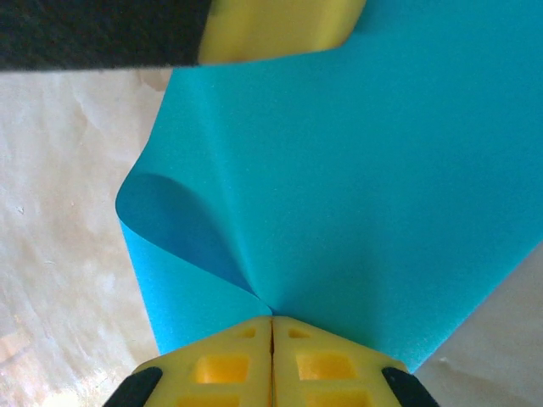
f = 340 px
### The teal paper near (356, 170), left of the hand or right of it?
right

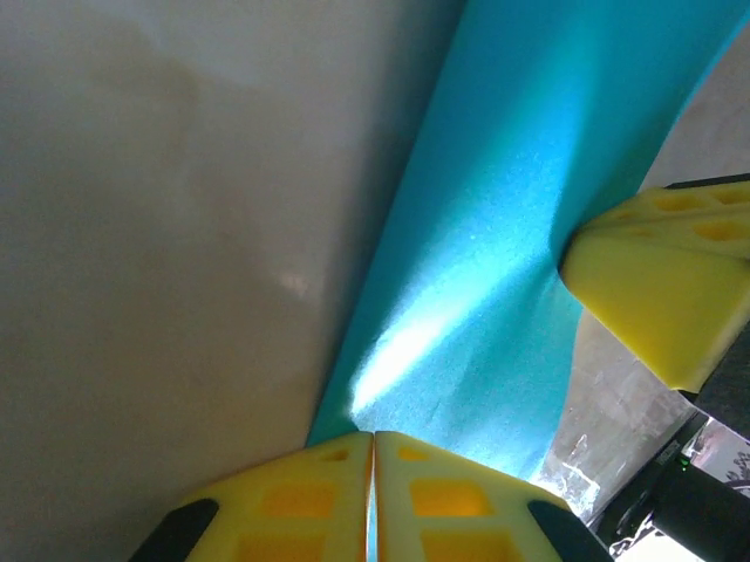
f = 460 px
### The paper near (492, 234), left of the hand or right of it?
right

